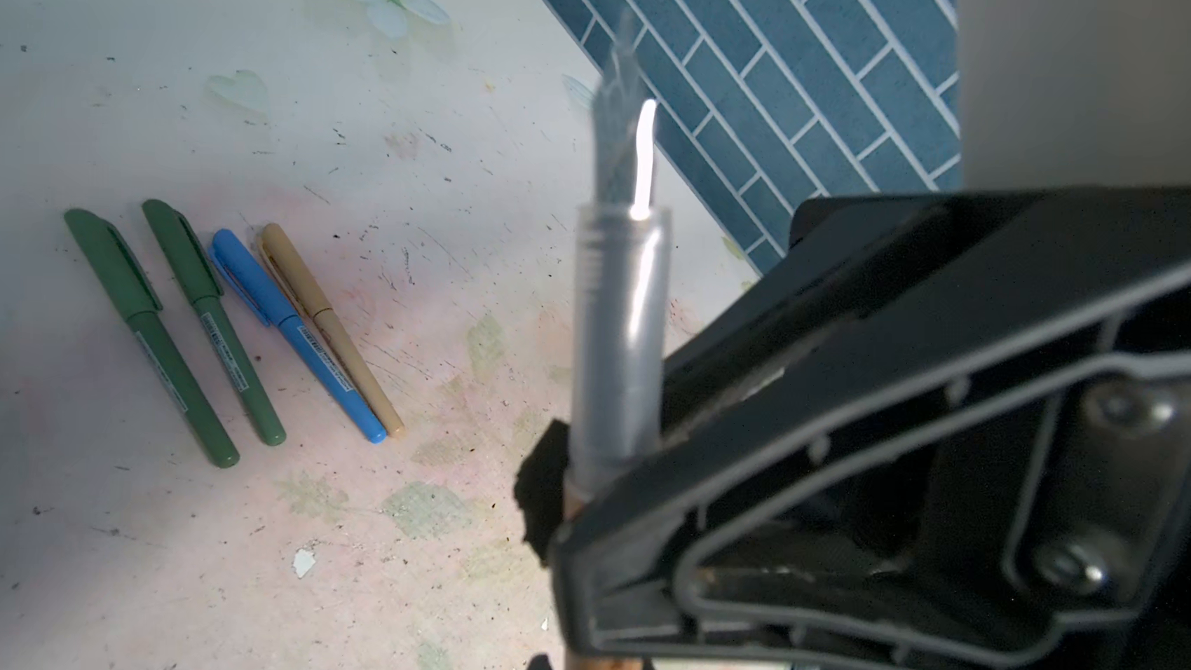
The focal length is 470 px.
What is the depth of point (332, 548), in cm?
24.6
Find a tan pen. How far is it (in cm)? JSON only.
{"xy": [288, 268], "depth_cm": 27.6}
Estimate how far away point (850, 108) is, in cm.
50.8
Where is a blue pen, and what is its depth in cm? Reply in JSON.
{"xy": [246, 277], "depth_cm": 26.3}
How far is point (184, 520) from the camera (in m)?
0.220
